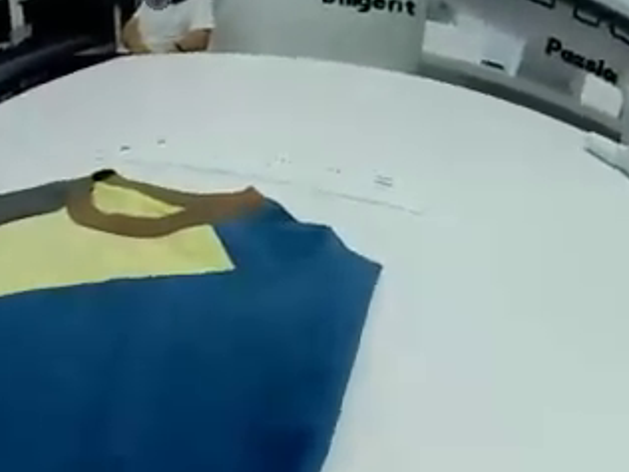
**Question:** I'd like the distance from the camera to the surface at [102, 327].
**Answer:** Roughly 16.5 centimeters from the viewpoint.

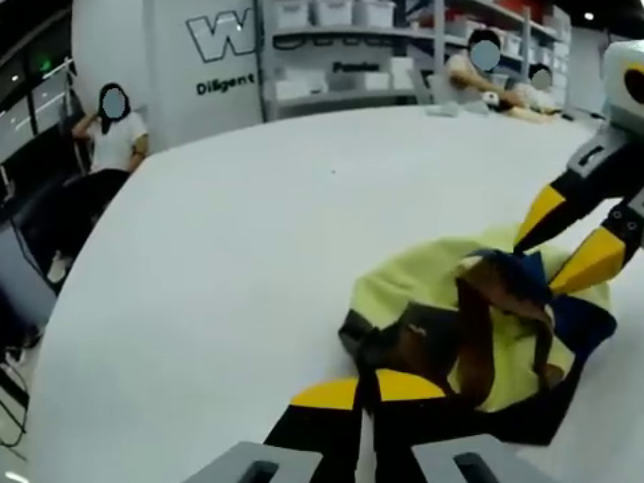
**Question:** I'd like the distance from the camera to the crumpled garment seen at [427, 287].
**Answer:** Roughly 22.8 centimeters from the viewpoint.

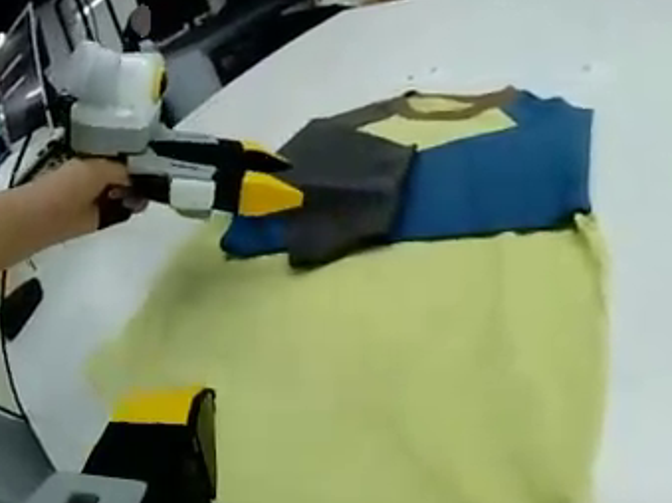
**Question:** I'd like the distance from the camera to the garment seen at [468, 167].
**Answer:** Roughly 32.5 centimeters from the viewpoint.

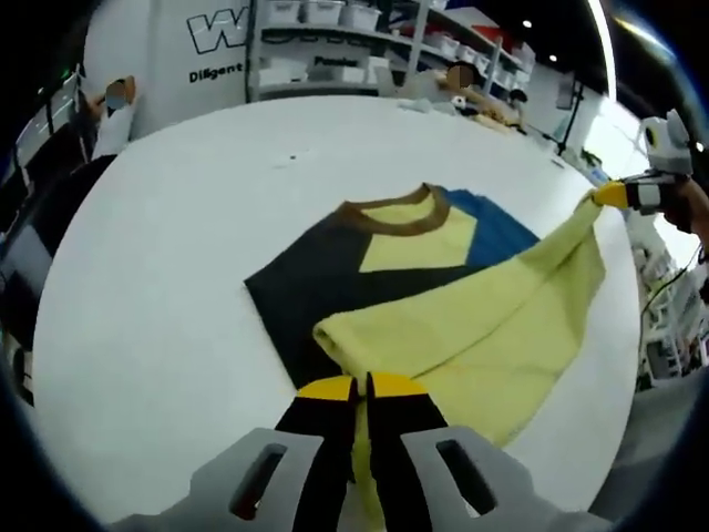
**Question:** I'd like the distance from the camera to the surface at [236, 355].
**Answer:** Roughly 13.1 centimeters from the viewpoint.

